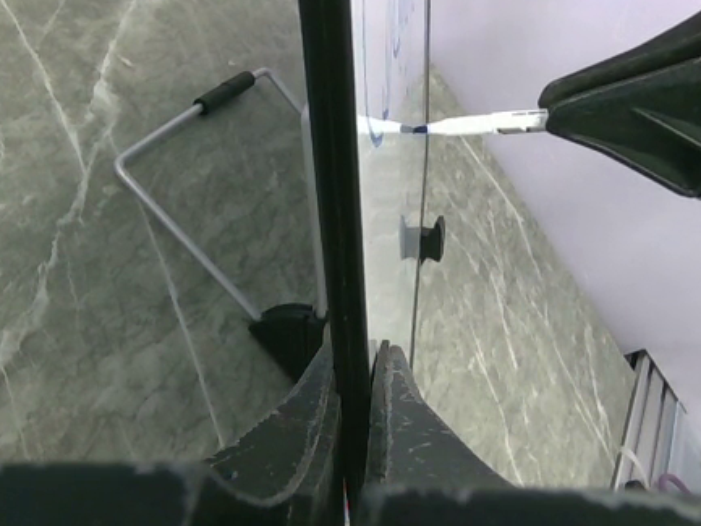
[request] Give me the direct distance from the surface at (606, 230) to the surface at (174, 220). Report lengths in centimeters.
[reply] 47.1 centimeters.
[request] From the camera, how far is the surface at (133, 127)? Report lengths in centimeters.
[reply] 33.4 centimeters.
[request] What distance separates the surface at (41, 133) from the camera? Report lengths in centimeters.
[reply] 29.6 centimeters.
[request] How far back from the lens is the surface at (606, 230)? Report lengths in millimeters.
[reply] 638 millimeters.
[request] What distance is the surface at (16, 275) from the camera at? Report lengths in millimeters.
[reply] 261 millimeters.
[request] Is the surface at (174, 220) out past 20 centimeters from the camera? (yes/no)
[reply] Yes.
